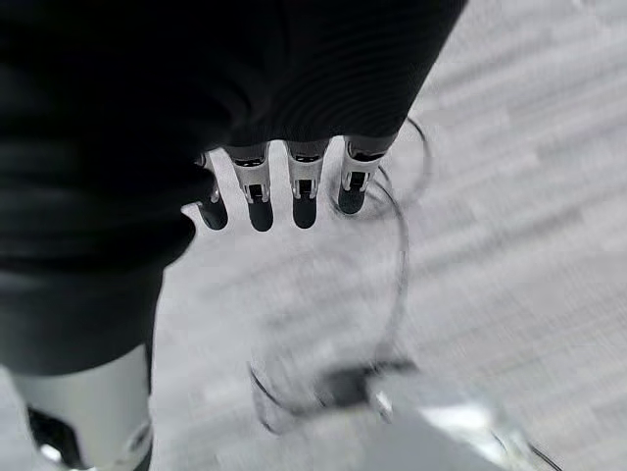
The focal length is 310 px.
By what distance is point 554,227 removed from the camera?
56.2 cm

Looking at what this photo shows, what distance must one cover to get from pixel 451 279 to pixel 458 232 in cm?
9.4

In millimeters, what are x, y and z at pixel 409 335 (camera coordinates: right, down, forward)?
(212, 160, 588)

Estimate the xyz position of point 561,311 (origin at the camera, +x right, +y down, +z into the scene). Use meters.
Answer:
(0.453, 0.104, 0.533)

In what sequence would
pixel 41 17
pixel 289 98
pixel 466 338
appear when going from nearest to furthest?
pixel 41 17, pixel 289 98, pixel 466 338

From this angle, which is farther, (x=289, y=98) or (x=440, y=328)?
(x=440, y=328)

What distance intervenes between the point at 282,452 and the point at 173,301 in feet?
1.363

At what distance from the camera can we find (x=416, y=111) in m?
0.676

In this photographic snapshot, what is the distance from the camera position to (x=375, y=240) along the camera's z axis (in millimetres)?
642

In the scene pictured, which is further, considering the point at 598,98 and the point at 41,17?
the point at 598,98

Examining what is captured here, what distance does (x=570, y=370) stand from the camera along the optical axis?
0.512 metres

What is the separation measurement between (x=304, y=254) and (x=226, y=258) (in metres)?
0.194

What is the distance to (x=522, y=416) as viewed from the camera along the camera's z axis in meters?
0.514

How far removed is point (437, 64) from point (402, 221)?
36.7 cm

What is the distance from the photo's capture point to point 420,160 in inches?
25.57

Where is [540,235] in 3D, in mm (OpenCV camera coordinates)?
(441, -29, 566)

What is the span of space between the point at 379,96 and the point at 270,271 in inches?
25.33

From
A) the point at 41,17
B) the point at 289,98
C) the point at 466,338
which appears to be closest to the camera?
the point at 41,17

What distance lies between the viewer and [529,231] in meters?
0.572

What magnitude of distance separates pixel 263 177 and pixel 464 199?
574mm

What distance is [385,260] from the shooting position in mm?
628

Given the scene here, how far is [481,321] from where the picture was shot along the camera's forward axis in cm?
56.2

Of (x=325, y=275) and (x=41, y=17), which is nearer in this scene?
(x=41, y=17)
